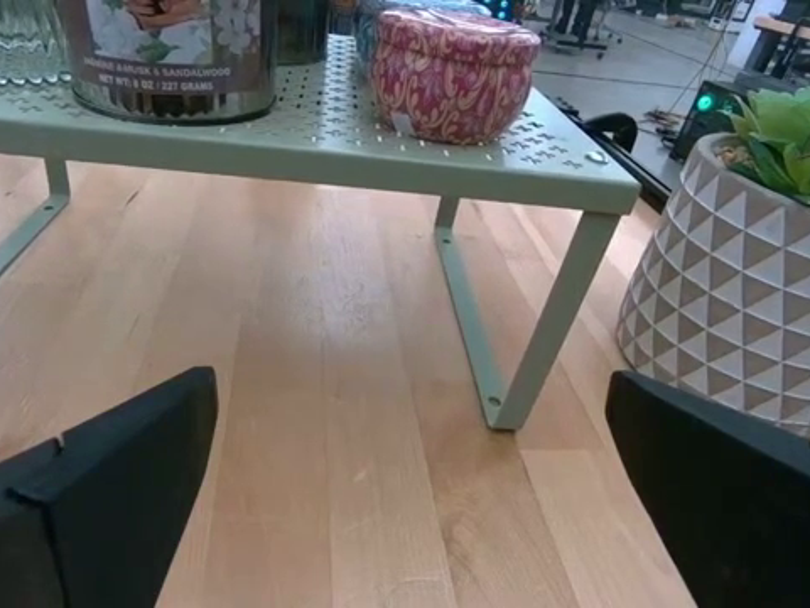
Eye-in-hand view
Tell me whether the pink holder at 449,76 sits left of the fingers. nope
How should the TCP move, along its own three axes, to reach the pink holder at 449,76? 0.017 m right, 0.063 m up, 0.108 m forward
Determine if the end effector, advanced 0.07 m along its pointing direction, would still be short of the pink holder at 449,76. yep
